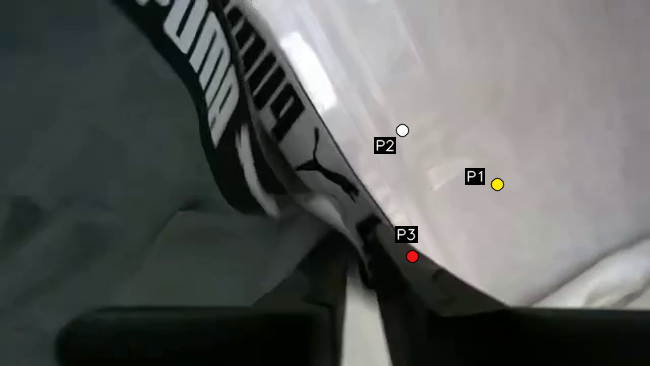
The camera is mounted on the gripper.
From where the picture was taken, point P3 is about eighty-one millimetres away.
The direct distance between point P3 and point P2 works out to one hundred fifteen millimetres.
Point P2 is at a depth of one hundred eighty-three millimetres.
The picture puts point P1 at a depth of two hundred two millimetres.
